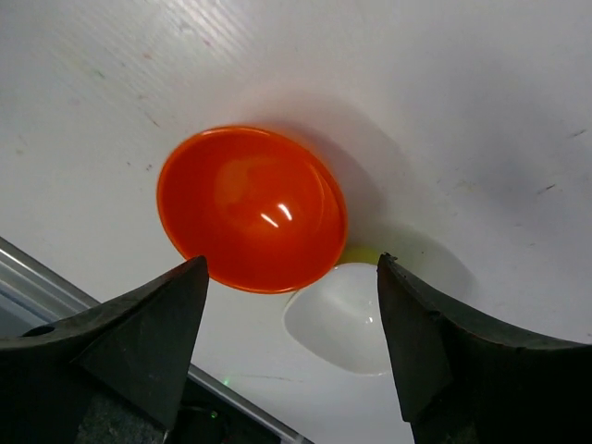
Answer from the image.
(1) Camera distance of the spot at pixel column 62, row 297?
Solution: 0.372 m.
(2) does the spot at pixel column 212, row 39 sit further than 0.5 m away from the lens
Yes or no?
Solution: No.
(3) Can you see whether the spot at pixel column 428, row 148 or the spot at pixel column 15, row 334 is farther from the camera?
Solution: The spot at pixel column 15, row 334.
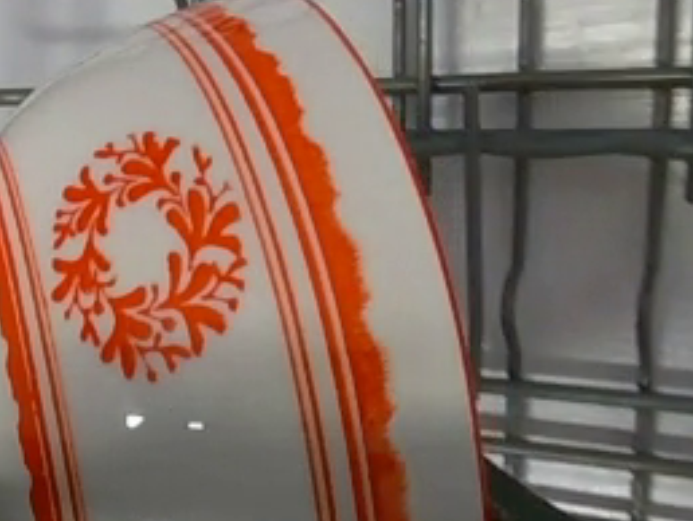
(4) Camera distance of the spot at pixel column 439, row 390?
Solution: 0.098 m.
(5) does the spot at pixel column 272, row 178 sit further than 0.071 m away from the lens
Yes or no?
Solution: Yes.
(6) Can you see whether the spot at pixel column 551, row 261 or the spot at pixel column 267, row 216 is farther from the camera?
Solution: The spot at pixel column 551, row 261.
